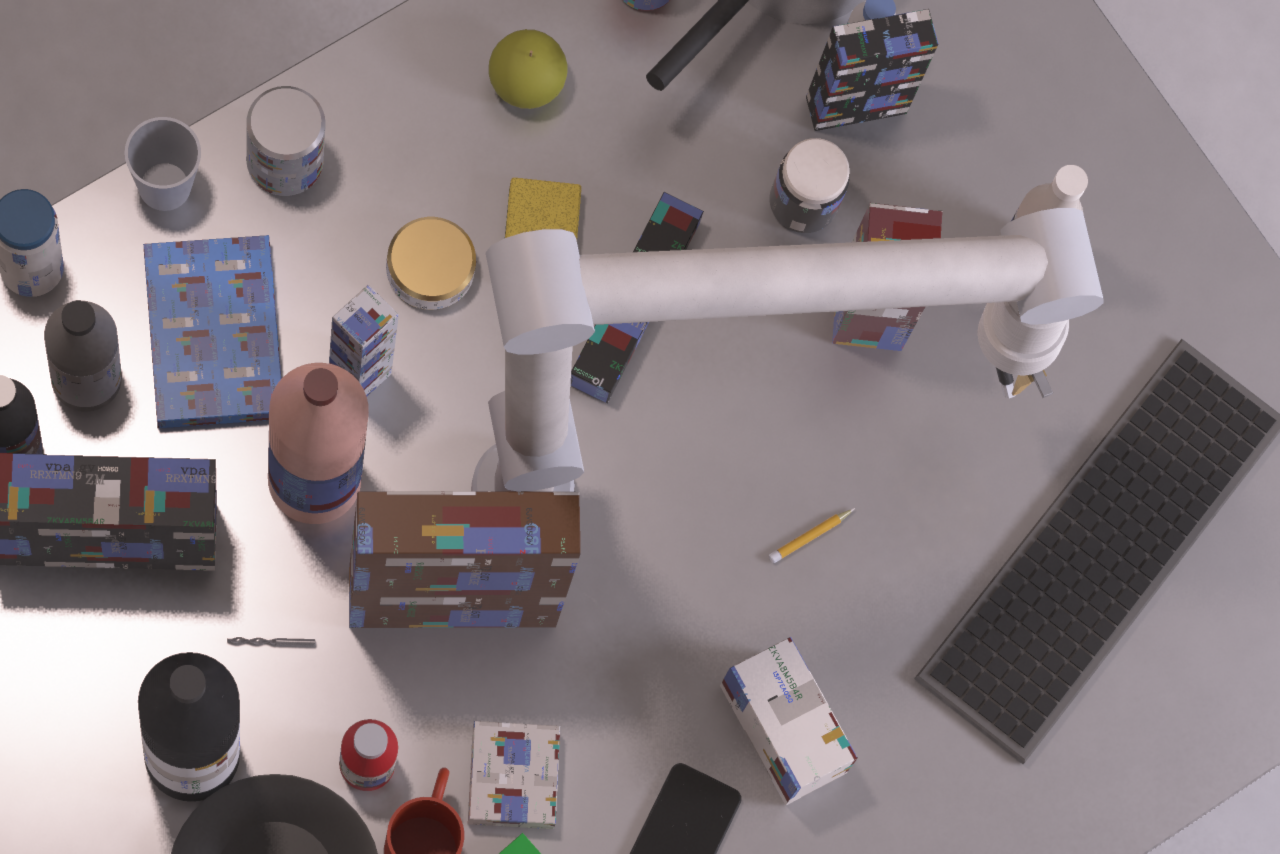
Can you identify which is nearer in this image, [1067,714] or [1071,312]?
[1071,312]

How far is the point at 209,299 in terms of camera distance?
373.0 cm

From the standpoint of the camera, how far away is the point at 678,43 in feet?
12.31

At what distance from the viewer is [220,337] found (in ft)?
12.21

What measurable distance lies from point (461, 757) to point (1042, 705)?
548mm

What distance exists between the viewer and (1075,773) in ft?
12.17

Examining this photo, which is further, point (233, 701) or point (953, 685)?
point (953, 685)

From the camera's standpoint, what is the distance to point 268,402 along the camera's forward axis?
12.165 feet

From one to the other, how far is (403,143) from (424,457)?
316 millimetres

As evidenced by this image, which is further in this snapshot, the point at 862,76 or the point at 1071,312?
the point at 862,76

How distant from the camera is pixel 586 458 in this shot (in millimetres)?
3749

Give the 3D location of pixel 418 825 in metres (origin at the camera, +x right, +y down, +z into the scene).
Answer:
(-0.204, 0.367, 3.632)

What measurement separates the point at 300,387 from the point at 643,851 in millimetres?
556

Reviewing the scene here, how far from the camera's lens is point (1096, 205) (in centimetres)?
387.1

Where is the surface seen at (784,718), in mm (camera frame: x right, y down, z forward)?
(133, 267, 3617)

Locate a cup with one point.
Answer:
(163, 161)

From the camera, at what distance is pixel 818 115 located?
3831 millimetres

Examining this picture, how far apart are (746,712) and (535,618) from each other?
21.4cm
